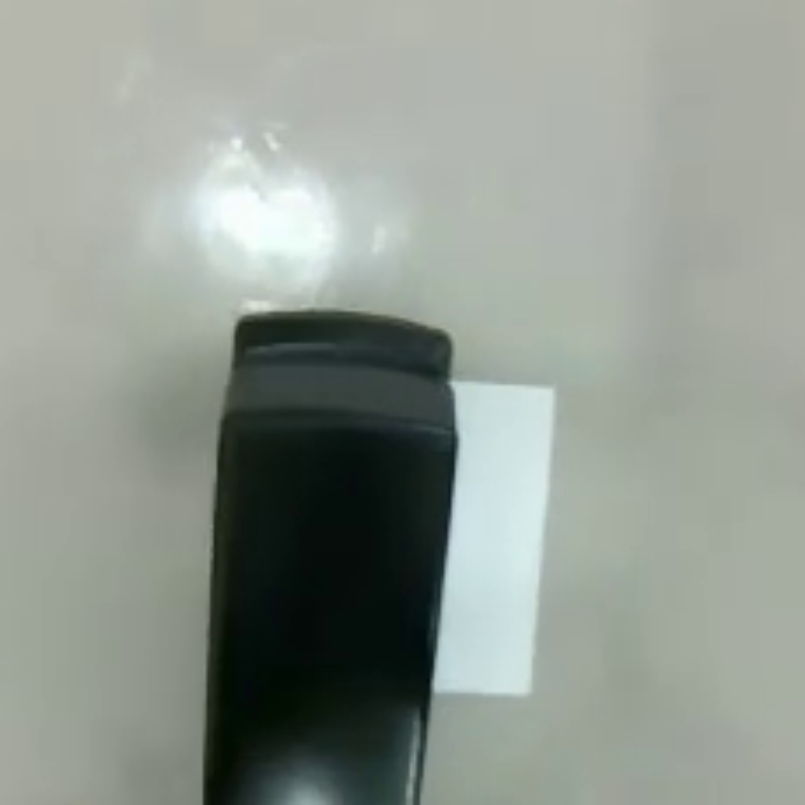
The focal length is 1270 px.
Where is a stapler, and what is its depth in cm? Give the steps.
Position in the image: (327, 712)
Opposite edges: (208, 701), (424, 723)
Span in the image = sqrt((424 - 208)^2 + (723 - 701)^2) = 217 px
Real span: about 2.7 cm
Distance from the camera = focal length * real span / span in the image = 1270 * 2.7 / 217 = 15.8 cm
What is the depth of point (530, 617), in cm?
20.4
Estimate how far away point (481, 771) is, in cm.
20.8
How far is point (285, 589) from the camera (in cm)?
14.9
